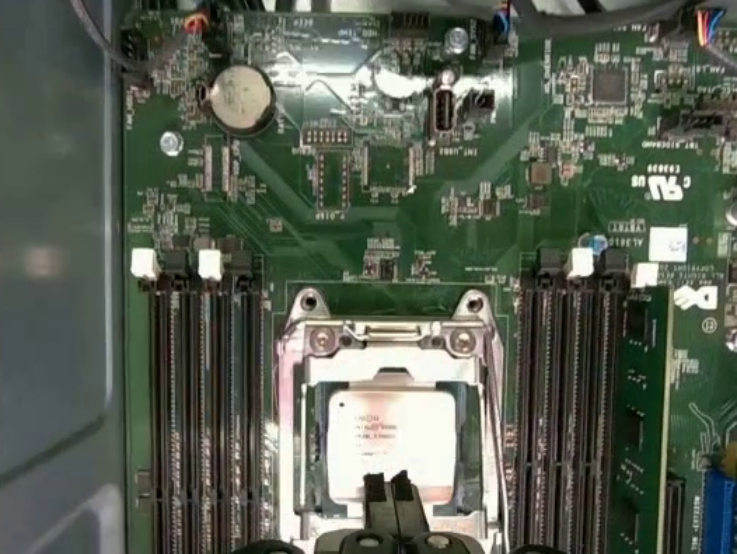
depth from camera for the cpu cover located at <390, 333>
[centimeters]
18.2 cm

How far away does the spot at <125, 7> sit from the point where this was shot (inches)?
7.4 in

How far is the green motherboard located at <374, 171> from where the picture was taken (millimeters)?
188 mm

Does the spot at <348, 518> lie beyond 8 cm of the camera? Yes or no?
Yes

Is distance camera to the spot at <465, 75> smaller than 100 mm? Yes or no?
No

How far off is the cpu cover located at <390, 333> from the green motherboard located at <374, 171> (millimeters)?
54 mm

